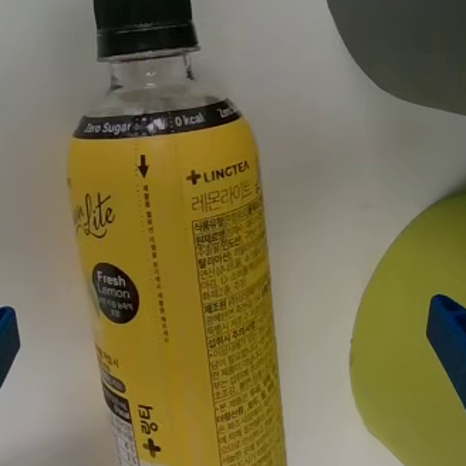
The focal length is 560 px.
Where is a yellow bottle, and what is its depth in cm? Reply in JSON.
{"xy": [182, 340], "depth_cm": 16.7}
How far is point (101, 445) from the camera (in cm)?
22.7
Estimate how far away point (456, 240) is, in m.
0.266
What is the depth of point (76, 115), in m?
0.202
